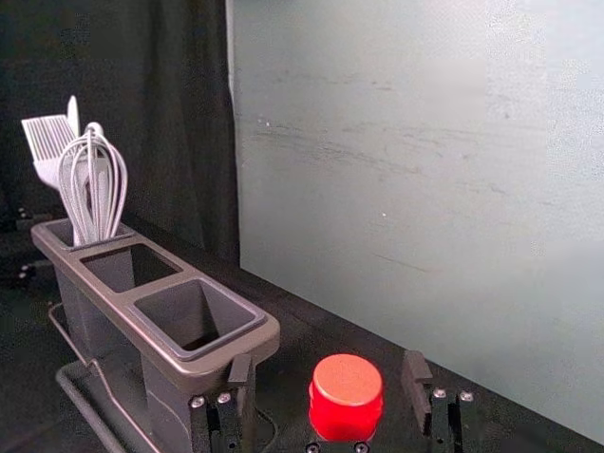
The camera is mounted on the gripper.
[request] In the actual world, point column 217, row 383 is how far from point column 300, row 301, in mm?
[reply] My estimate is 337 mm.
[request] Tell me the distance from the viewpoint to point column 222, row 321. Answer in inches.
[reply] It's roughly 9.0 in from the lens.
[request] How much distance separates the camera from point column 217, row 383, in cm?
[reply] 17.0 cm.
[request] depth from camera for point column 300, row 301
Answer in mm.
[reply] Somewhere near 504 mm.
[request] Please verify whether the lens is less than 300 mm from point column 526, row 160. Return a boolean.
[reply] False
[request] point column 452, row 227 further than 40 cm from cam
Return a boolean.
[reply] True
